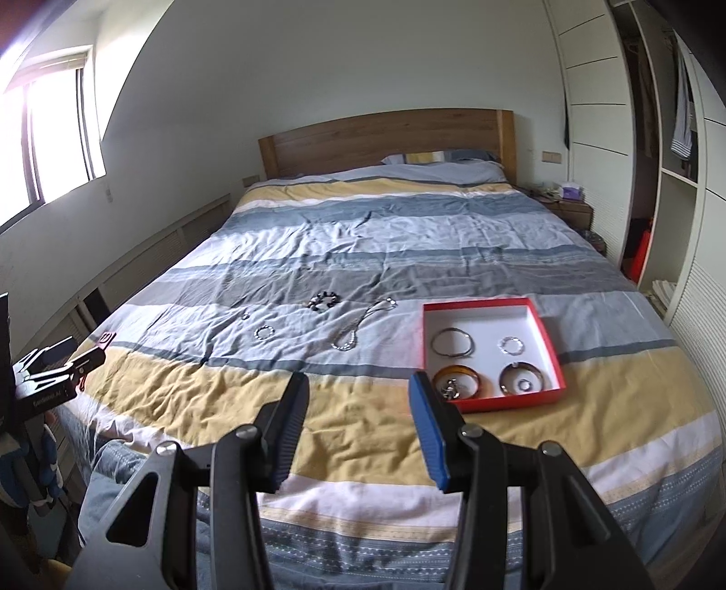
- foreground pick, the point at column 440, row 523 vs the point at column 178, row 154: the point at column 440, row 523
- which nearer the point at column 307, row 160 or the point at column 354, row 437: the point at column 354, row 437
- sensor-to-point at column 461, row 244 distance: 77.0 centimetres
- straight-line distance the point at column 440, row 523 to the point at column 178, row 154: 231.3 centimetres
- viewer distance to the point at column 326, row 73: 146.3 centimetres
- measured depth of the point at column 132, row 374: 48.3 centimetres
